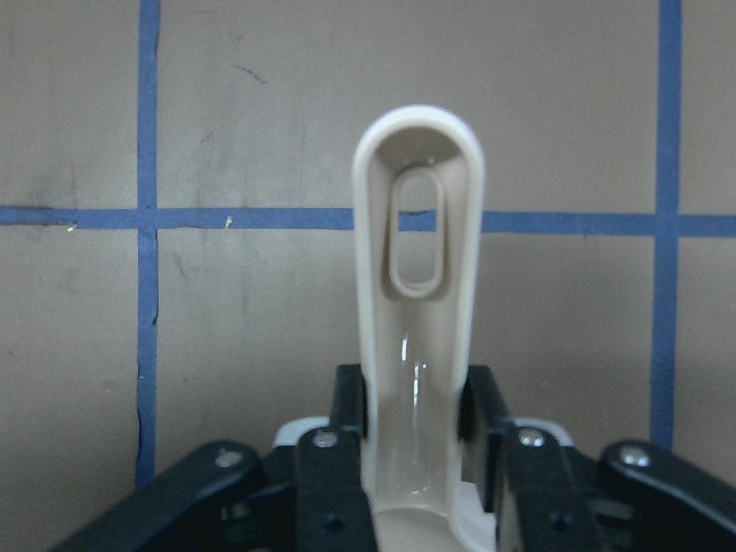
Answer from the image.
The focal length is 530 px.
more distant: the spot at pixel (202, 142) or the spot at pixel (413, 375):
spot at pixel (202, 142)
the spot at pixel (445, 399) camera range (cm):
15
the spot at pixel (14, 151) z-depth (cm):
27
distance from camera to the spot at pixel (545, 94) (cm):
23
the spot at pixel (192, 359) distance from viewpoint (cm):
25
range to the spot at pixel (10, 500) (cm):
26
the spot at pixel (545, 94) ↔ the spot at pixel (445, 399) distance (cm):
15
